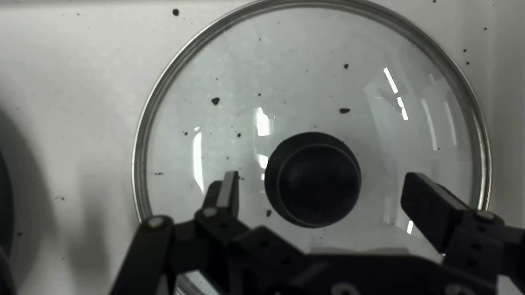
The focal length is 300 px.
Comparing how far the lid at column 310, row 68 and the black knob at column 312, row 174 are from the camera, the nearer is the black knob.
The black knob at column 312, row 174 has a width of 5.4 centimeters.
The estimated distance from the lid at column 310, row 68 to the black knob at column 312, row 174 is 8.6 centimeters.
